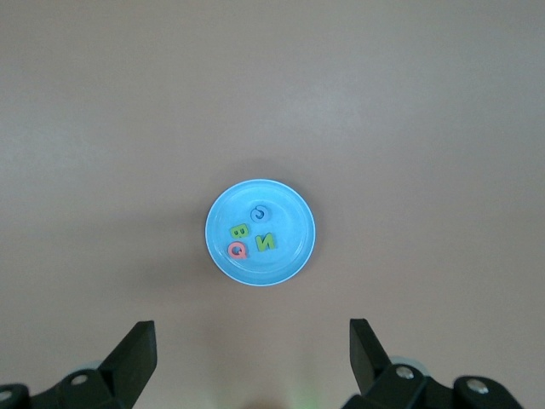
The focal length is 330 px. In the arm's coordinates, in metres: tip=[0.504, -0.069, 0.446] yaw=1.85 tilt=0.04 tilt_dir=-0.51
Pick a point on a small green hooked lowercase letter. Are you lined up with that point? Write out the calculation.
Small green hooked lowercase letter: at (267, 242)
Going straight down, the gripper lands at: (273, 203)
Gap right in the picture ≈ -0.011 m
Gap up in the picture ≈ -0.072 m
Picture right, in the arm's axes = (cos(yaw), sin(yaw)) = (cos(1.85), sin(1.85)) = (-0.276, 0.961)
Picture up, in the arm's axes = (-sin(yaw), cos(yaw)) = (-0.961, -0.276)
Move = gap right × picture right + gap up × picture up = -0.011 × (-0.276, 0.961) + (-0.072) × (-0.961, -0.276) = (0.072, 0.009) m
Target = tip + move = (0.504, -0.069) + (0.072, 0.009) = (0.576, -0.060) m
Distance to move = √(0.072² + 0.009²) = 0.073 m
Lined up (within 0.02 m)? 0.073 ≥ 0.02, so no
